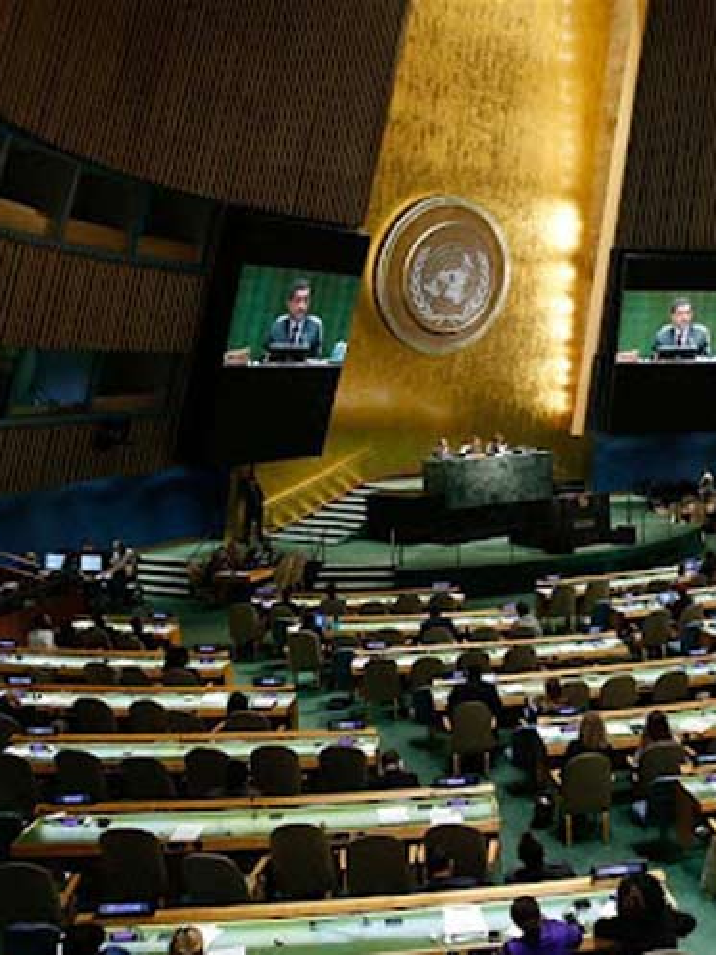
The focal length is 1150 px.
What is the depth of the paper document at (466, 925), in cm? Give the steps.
Opposite edges: (443, 927), (489, 927)
Real span ≈ 25.1 cm
Span in pixels = 489 - 443 = 46 px
Distance = focal length · real span / span in pixels = 1150 · 25.1 / 46 = 627.5 cm
